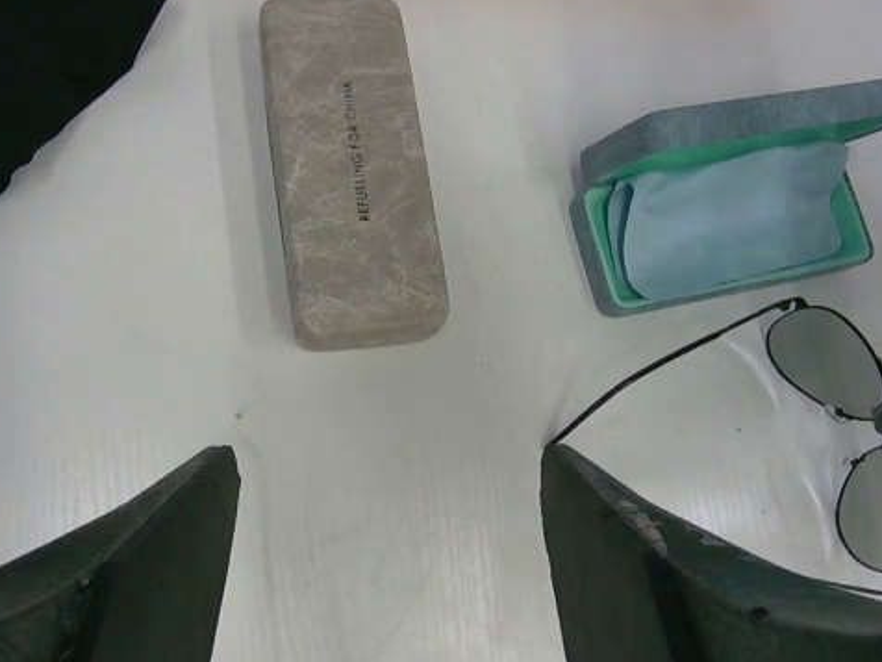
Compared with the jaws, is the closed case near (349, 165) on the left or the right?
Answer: left
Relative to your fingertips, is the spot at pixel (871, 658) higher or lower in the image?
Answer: lower
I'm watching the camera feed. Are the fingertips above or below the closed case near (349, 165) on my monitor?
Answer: below
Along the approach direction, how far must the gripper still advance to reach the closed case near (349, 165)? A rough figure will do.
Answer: ~7 inches
